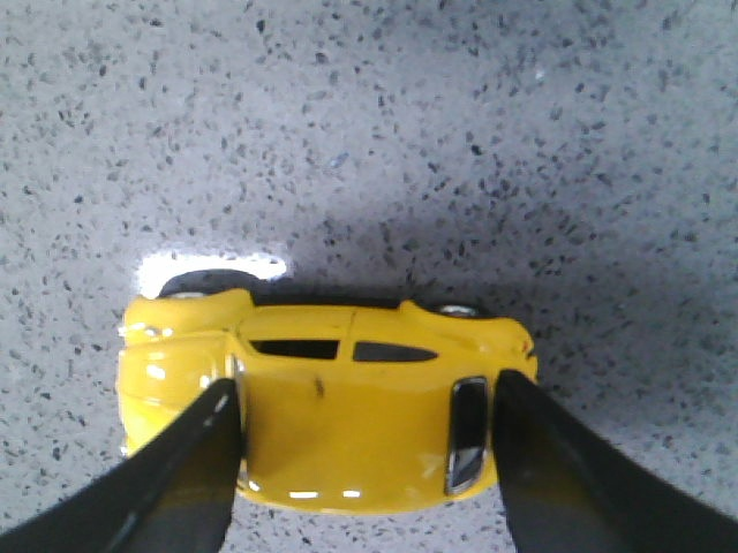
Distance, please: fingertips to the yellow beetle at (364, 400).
0.008 metres
